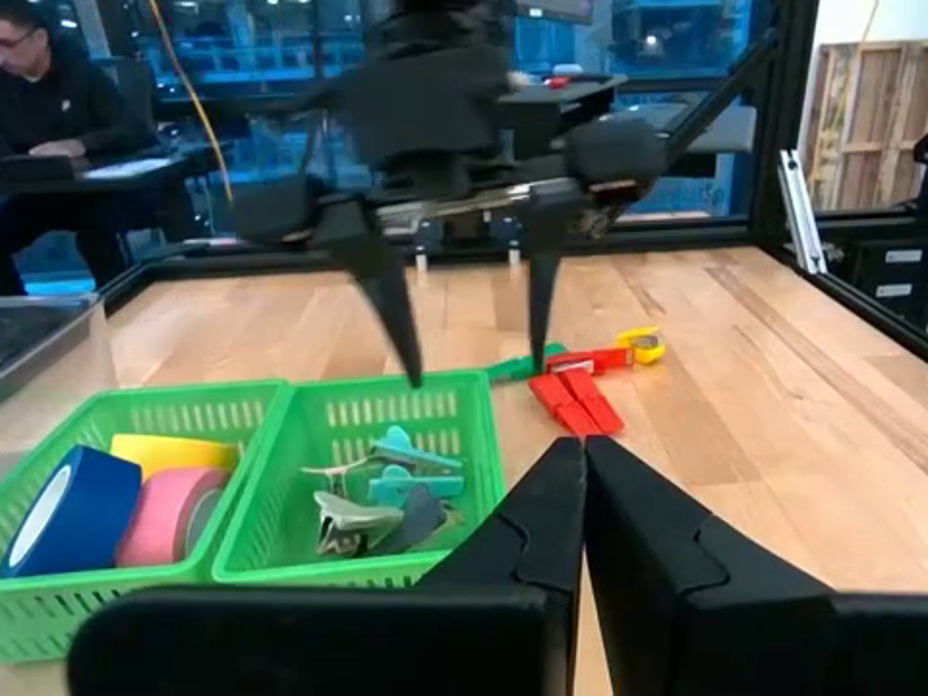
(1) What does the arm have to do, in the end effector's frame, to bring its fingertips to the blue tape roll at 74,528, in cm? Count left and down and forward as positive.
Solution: [19, 10, 12]
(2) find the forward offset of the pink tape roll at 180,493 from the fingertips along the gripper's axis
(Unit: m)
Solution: 0.15
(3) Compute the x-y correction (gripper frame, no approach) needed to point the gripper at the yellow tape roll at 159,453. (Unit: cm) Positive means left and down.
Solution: [20, 10]
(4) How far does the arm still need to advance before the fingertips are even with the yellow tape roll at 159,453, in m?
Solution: 0.19
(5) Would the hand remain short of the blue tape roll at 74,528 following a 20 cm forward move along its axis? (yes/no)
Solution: No
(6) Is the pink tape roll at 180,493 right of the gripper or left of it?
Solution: left
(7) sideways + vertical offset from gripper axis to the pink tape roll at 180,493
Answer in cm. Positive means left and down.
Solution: [17, 10]
